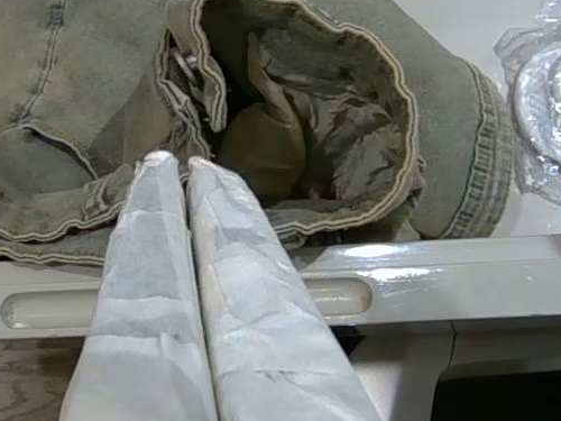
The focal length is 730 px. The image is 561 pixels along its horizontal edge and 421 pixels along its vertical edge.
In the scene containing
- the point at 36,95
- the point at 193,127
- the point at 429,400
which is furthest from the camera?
the point at 429,400

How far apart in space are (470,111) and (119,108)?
0.20 meters

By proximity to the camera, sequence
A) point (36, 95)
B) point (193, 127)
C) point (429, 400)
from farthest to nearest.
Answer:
point (429, 400) → point (36, 95) → point (193, 127)

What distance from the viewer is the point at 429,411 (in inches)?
23.69

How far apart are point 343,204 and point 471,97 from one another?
0.18m

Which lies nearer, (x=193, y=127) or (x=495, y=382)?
(x=193, y=127)

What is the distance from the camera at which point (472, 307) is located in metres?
0.30

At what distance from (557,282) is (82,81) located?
269 mm

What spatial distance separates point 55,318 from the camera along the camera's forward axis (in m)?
0.28

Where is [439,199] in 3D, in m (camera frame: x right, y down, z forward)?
(0.083, -0.006, 0.429)

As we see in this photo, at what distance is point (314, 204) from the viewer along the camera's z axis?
0.29 meters

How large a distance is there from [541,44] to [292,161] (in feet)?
0.89

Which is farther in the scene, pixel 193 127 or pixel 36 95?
pixel 36 95

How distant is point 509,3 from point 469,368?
0.903ft

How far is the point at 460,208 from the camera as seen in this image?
17.10 inches

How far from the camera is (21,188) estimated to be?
0.34 metres

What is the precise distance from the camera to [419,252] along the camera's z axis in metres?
0.30

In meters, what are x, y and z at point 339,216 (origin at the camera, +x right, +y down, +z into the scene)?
(0.019, 0.002, 0.272)

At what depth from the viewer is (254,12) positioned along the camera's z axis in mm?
259

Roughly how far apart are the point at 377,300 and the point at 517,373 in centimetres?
37.1

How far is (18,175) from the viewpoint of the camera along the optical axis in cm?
35.1

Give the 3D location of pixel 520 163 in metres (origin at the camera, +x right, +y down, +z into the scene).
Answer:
(0.144, -0.029, 0.497)
